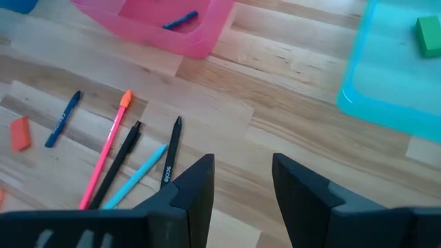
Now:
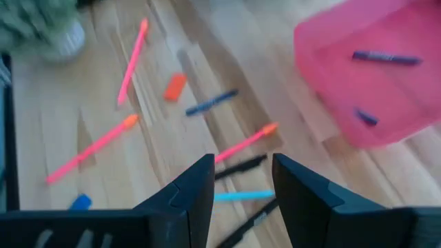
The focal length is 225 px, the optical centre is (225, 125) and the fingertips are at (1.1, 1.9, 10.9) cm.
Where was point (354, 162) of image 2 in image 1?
[210, 70]
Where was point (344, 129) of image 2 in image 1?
[182, 51]
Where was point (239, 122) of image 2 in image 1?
[98, 114]
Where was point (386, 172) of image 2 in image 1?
[235, 59]
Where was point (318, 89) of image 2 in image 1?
[142, 38]
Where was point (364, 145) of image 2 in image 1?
[206, 52]
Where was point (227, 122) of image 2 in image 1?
[88, 122]
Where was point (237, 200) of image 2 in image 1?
[141, 176]
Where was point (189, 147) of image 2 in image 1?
[72, 171]
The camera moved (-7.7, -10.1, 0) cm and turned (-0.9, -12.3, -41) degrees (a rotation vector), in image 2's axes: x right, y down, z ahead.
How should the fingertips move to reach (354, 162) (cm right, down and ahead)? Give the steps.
In image 1: (210, 70)
Lens distortion: small
Corrected for the turn = (210, 70) rotated by (0.9, 12.3, 41) degrees = (297, 86)
Shift in y = 86 - 162 = -76 px
Pixels from centre = 86 - 125 = -39 px
Depth = (focal length * move down - pixels from centre * move ahead) / shift = (225 * (-10.1) - (-39) * 0) / (-76) = (-2272.5 - 0) / (-76) = -2272.5 / (-76) = 29.9 cm
Right of the camera ≈ 17.3 cm
Down from the camera ≈ 5.0 cm
From the fingertips = (right, down, depth) - fingertips = (17.3, 5.0, 29.9) - (1.1, 1.9, 10.9) = (16.2, 3.1, 19.0) cm
Between the fingers? no
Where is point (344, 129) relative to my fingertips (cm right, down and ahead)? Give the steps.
In image 1: (182, 51)
Lens distortion: small
Corrected for the turn = (182, 51) rotated by (0.9, 12.3, 41) degrees = (288, 53)
Shift in y = 53 - 129 = -76 px
Pixels from centre = 53 - 125 = -72 px
Depth = (focal length * move down - pixels from centre * move ahead) / shift = (225 * (-10.1) - (-72) * 0) / (-76) = (-2272.5 - 0) / (-76) = -2272.5 / (-76) = 29.9 cm
Right of the camera = (x - centre x) * depth / focal length = (344 - 225) * 29.9 / 225 = 15.8 cm
Down from the camera = (y - centre y) * depth / focal length = (129 - 125) * 29.9 / 225 = 0.5 cm
From the fingertips = (right, down, depth) - fingertips = (15.8, 0.5, 29.9) - (1.1, 1.9, 10.9) = (14.7, -1.4, 19.0) cm
Between the fingers? no
